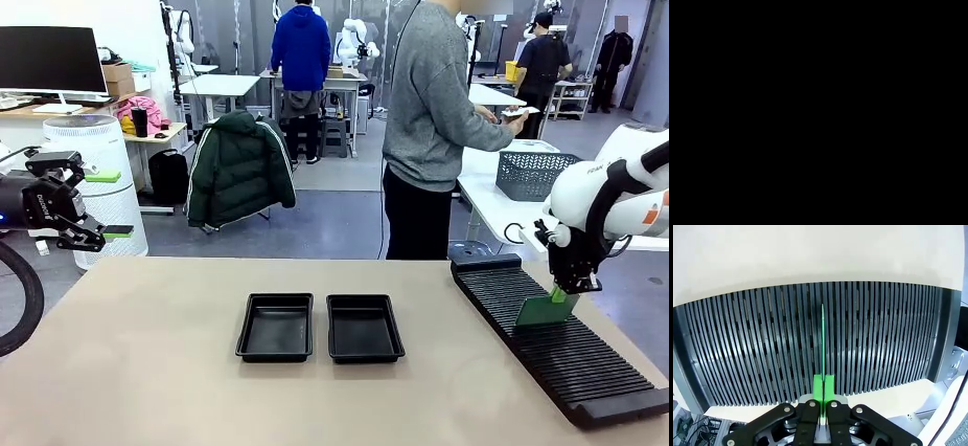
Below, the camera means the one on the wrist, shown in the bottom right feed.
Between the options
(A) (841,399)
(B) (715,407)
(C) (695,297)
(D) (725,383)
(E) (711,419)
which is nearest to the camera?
(A) (841,399)

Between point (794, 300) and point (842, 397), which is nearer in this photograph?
point (842, 397)

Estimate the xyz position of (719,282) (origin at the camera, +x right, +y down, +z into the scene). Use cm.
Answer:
(-14.0, -7.9, 18.9)

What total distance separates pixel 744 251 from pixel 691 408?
0.871 feet

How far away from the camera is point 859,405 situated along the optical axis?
102mm

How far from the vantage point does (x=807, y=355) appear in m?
0.226

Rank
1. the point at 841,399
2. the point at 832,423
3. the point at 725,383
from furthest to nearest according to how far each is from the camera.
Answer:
the point at 725,383 > the point at 841,399 > the point at 832,423

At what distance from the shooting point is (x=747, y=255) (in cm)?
18.4

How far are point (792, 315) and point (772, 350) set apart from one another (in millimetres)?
55

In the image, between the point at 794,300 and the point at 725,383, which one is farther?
the point at 725,383

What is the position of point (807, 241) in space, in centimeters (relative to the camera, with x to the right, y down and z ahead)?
(-1.8, -13.0, 19.0)

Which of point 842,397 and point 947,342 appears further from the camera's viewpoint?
point 947,342

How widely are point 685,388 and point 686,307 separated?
12.6cm

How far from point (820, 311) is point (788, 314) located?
0.040 meters

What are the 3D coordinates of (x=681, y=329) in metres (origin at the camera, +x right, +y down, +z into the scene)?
(-0.201, -0.014, 0.178)

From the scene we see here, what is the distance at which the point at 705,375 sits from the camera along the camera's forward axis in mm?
213

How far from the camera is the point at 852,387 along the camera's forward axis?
257 millimetres

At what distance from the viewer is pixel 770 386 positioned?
0.766 ft

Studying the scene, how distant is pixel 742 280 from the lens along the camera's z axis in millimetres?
195

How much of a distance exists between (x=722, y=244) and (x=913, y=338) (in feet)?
1.059

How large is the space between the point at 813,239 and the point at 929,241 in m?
0.207

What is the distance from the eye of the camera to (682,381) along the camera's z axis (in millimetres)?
183

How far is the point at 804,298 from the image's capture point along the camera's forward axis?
19.6cm
